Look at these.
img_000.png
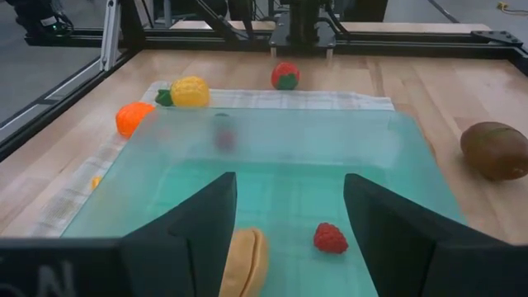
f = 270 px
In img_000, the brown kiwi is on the right.
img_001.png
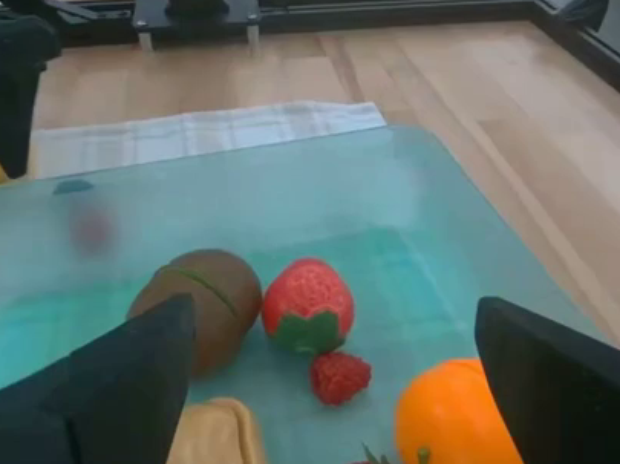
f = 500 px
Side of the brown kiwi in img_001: left.
